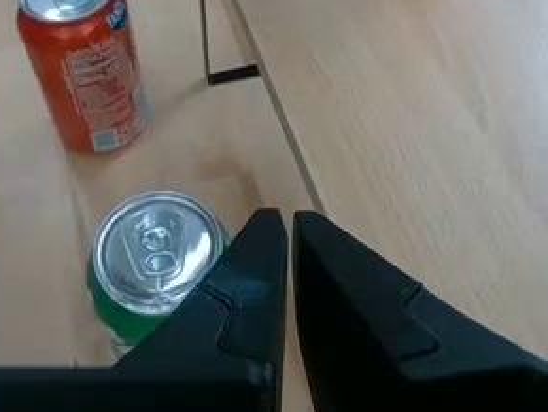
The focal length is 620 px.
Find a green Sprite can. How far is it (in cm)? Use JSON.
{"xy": [159, 237], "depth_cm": 25.3}
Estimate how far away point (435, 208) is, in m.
0.234
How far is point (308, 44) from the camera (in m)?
0.290
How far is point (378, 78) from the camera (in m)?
0.276
